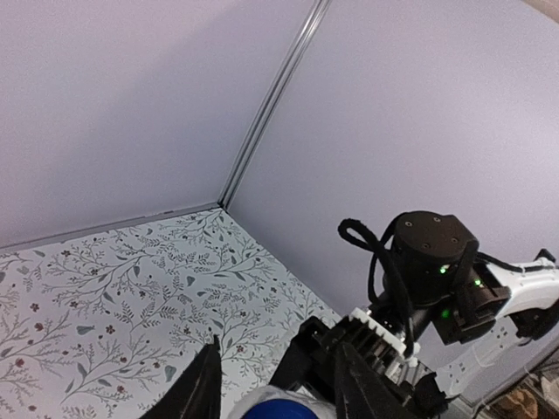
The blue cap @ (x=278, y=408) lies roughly 19 mm from the fingertips.
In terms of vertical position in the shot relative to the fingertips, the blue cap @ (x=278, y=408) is further down.
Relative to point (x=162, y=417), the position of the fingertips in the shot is higher.
